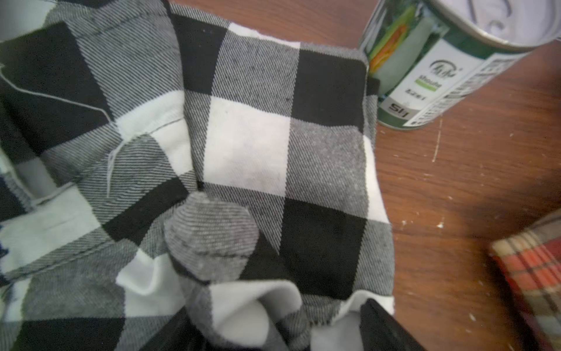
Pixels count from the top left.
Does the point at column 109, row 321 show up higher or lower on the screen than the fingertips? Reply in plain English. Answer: In the photo, the point at column 109, row 321 appears lower than the fingertips.
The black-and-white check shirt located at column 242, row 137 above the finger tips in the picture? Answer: Yes.
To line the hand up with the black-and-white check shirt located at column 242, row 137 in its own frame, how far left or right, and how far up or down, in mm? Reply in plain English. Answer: Aligning the claw with the black-and-white check shirt located at column 242, row 137 in the gripper's own frame takes 19 mm left and 61 mm up.
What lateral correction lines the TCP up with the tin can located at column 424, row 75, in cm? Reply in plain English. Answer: The lateral shift required before the jaws line up with the tin can located at column 424, row 75 is 7.7 cm right.
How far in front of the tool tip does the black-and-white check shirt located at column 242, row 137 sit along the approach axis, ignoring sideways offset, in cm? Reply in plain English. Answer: The approach-axis offset between the TCP and the black-and-white check shirt located at column 242, row 137 is 3.6 cm.
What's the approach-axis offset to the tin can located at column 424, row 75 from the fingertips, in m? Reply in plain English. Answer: The tin can located at column 424, row 75 lies ahead of the gripper tips, along the gripper axis, by 0.054 m.
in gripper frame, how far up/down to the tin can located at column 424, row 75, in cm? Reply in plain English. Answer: In the gripper's frame, the vertical correction needed to align with the tin can located at column 424, row 75 is 8.8 cm up.
